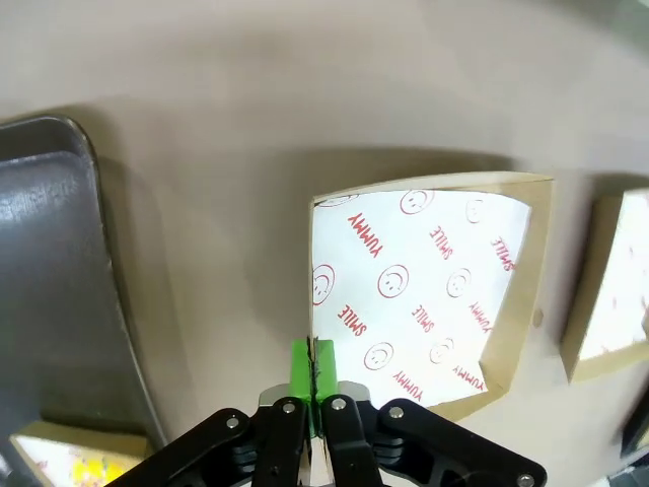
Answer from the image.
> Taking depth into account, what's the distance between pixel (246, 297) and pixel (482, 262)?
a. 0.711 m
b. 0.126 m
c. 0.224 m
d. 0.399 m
b. 0.126 m
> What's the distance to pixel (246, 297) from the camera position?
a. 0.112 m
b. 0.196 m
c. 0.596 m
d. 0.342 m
b. 0.196 m
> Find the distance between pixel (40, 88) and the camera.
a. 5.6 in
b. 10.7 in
a. 5.6 in
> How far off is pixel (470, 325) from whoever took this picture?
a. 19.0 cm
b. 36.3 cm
a. 19.0 cm
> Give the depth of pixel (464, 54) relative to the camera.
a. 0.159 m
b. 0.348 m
a. 0.159 m
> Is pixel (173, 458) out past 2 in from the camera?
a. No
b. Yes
b. Yes
